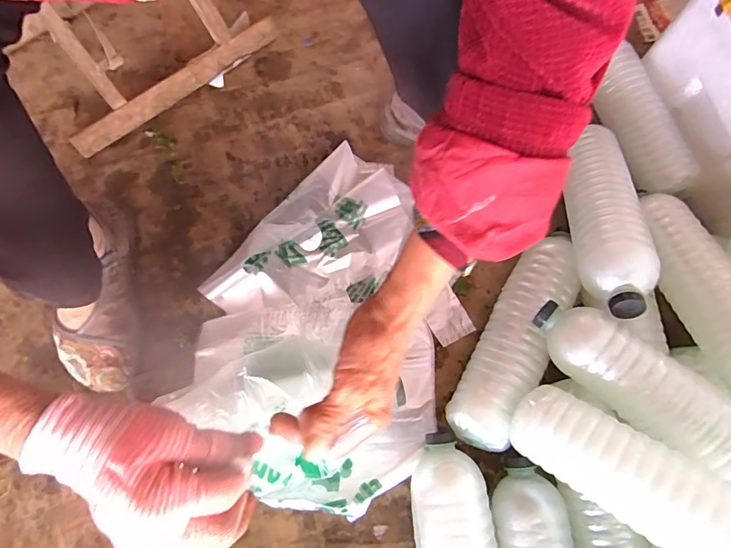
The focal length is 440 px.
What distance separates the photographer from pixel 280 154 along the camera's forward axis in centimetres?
58.4

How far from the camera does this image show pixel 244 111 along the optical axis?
601 mm

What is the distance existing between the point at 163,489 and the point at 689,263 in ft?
1.661

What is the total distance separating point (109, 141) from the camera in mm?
565

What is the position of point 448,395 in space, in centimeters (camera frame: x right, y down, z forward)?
(9.3, 13.6, 49.5)

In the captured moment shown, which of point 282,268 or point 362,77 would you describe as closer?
point 282,268

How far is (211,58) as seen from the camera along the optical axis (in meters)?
0.598

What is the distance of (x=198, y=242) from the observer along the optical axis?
1.775ft

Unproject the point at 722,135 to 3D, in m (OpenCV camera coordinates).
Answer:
(0.403, -0.156, 0.502)

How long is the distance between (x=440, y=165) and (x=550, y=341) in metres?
0.253

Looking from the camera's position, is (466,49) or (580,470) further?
(580,470)

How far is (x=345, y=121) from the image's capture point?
0.600 m

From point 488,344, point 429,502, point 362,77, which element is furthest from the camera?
point 362,77

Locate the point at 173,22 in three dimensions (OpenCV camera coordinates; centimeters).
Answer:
(-27.5, -36.0, 63.7)

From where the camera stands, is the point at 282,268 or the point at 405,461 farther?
the point at 282,268

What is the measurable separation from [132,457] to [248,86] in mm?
517

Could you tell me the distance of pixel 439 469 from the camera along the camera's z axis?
17.05 inches

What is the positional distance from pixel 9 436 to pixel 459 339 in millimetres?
407

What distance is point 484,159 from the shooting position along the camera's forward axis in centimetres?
25.4

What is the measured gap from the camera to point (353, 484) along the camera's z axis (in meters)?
0.440

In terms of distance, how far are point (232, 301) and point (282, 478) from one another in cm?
20.9

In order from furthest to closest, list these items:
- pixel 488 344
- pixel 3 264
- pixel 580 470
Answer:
pixel 488 344 → pixel 580 470 → pixel 3 264

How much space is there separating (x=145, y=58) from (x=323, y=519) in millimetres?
641
